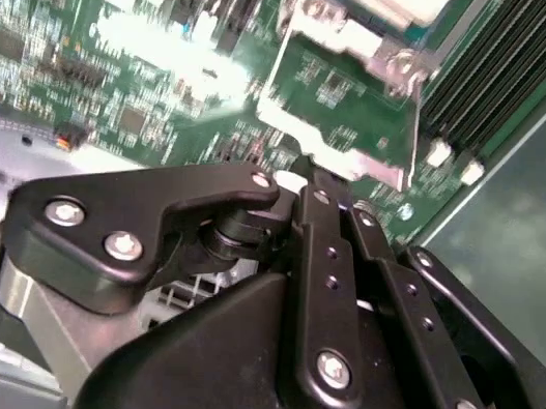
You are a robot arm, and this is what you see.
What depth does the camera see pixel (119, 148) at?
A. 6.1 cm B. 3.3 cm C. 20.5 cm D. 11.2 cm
C
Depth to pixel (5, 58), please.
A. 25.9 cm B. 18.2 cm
B
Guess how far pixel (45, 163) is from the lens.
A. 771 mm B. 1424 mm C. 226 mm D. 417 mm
C
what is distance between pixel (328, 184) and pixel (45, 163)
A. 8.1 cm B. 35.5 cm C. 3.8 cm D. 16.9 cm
D
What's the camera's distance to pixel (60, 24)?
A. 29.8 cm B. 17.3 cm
B
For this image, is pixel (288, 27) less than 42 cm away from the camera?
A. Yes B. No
A
